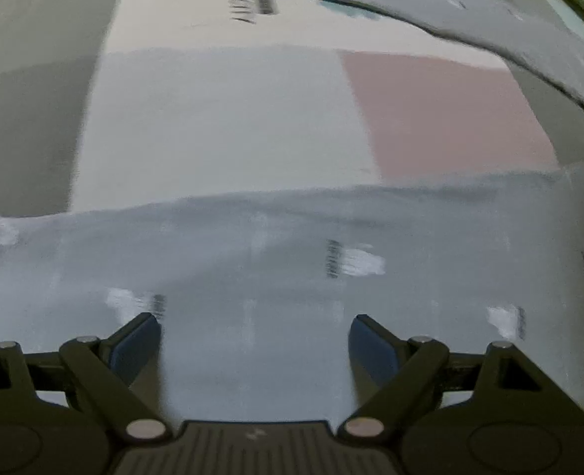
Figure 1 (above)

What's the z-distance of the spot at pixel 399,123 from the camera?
around 21.4 cm

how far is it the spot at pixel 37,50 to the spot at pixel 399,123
around 27.0 cm

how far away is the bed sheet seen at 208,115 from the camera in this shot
around 19.6 cm

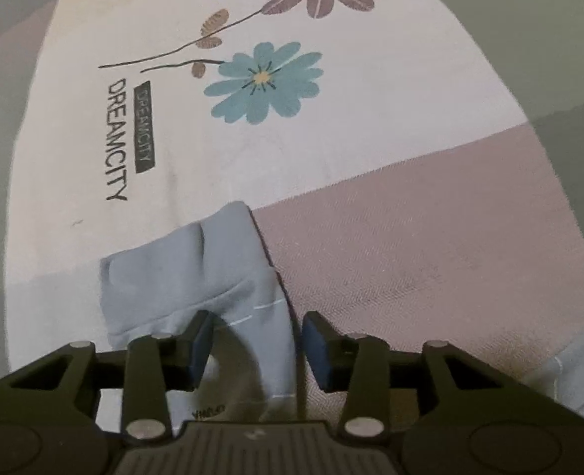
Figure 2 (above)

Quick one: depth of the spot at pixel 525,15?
around 18.6 cm

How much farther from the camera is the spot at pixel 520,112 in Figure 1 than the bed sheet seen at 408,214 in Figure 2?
7.3 cm

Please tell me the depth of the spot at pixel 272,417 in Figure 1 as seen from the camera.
around 14.2 cm

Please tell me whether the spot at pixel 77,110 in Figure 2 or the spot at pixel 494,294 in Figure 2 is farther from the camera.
the spot at pixel 77,110 in Figure 2

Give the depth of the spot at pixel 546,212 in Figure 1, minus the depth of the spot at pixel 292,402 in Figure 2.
5.4 cm

